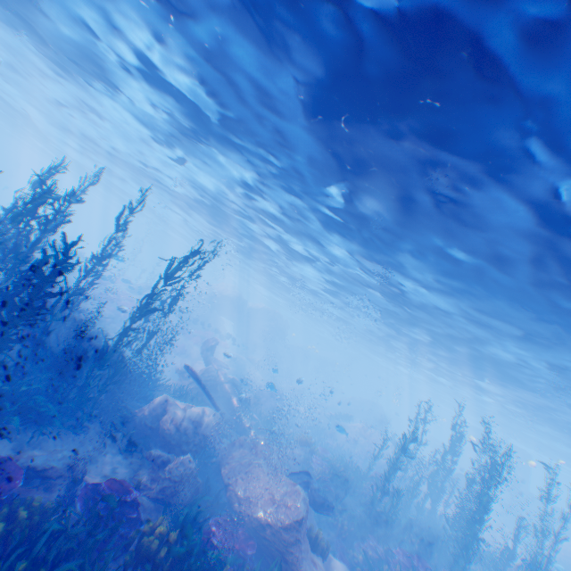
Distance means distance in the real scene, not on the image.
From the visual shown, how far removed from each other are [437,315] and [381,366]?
148 ft

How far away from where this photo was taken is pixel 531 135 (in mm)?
6293

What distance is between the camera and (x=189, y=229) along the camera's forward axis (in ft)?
129

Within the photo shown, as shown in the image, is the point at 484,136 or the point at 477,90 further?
the point at 484,136

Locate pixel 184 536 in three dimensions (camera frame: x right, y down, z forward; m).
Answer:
(-2.59, 6.41, 7.29)

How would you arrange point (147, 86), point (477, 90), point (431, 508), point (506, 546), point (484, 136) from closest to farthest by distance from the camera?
1. point (477, 90)
2. point (484, 136)
3. point (147, 86)
4. point (506, 546)
5. point (431, 508)

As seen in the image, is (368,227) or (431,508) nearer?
(368,227)

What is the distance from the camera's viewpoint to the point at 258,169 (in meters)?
14.2

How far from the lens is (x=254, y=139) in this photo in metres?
12.1

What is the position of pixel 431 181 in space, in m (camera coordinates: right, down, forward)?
(4.57, -3.26, 8.95)

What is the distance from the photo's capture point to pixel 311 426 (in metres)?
29.1

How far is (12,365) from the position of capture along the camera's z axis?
9.98 meters

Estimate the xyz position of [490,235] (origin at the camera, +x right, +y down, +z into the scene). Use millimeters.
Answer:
(6931, -1676, 9664)

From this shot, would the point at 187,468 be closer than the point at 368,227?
Yes

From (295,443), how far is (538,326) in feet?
48.2

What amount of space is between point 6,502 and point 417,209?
45.4 feet

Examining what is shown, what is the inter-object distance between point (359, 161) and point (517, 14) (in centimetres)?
530

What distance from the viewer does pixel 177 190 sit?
82.9ft

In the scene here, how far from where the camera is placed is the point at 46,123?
29562 millimetres

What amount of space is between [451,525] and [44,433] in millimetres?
19884

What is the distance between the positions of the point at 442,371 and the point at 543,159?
31.0 metres

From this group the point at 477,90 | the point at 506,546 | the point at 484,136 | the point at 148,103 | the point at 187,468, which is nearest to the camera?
the point at 477,90

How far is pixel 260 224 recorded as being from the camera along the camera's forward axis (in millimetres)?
21406
